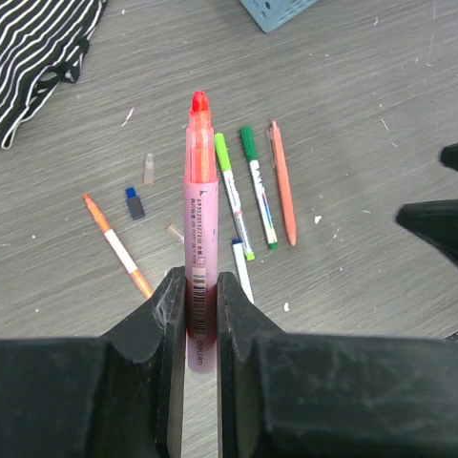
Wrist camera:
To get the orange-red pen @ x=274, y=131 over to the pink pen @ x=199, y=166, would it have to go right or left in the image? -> left
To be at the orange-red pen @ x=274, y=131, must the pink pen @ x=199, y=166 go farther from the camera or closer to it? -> farther
